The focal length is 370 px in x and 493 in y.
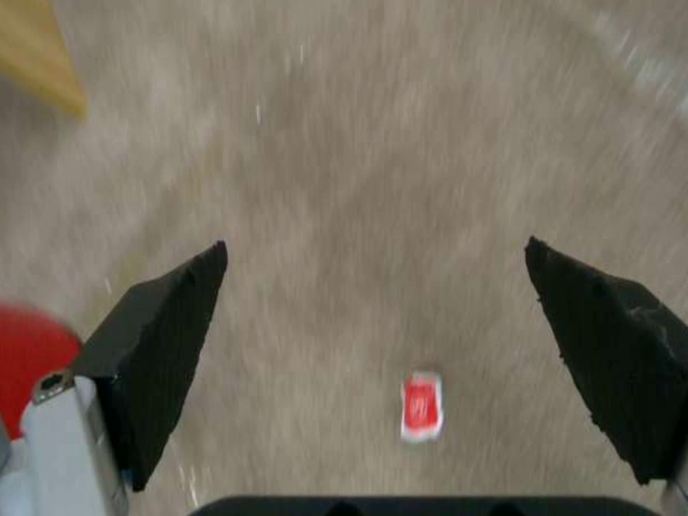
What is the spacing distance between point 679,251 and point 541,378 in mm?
143

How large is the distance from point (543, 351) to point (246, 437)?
1.099ft

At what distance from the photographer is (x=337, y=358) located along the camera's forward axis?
16.64 inches

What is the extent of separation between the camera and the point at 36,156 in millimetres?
720

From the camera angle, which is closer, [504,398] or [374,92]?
[504,398]

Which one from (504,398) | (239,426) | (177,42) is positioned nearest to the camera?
(504,398)

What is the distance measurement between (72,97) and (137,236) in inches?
10.61

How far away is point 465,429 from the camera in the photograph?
1.184 feet

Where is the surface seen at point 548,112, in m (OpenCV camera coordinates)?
(0.213, -0.113, 0.382)

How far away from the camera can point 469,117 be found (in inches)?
16.24

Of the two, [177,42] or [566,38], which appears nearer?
[566,38]

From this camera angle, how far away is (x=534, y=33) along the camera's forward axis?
15.81 inches

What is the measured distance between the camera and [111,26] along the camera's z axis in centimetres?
70.6

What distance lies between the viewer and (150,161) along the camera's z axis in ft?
1.962

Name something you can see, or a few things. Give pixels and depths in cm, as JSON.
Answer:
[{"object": "wrapper", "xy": [422, 406], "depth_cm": 37.2}]

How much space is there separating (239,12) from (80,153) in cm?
35.5

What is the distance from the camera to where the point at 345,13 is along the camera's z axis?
50.3 centimetres

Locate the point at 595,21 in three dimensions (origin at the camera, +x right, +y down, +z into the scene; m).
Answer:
(0.261, -0.184, 0.380)
